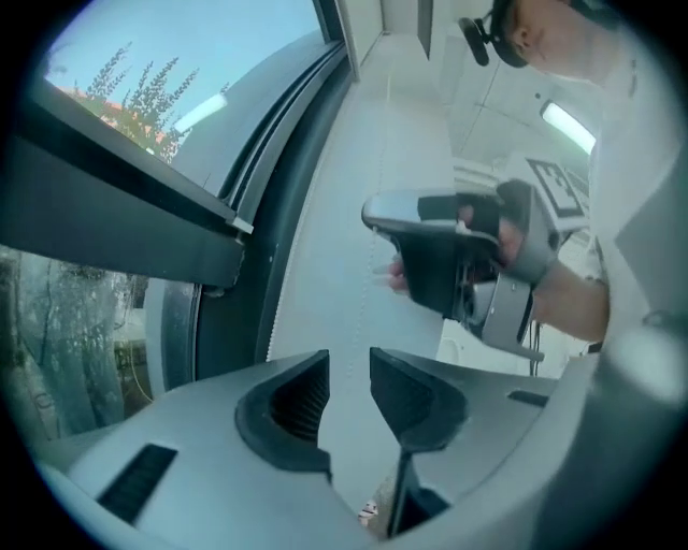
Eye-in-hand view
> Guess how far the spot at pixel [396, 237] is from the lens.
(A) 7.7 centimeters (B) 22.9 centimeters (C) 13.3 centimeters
(C)
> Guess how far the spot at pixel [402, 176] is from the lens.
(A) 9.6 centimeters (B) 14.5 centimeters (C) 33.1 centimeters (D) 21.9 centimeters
(D)
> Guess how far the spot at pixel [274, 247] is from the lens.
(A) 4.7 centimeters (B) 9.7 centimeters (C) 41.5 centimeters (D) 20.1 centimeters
(D)
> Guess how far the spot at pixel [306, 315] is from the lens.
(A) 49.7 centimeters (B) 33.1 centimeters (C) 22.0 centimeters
(C)
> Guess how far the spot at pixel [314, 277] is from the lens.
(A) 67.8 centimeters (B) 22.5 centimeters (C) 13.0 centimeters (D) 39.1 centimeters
(B)
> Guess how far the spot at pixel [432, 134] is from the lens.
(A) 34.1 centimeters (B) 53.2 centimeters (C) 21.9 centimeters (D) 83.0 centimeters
(C)
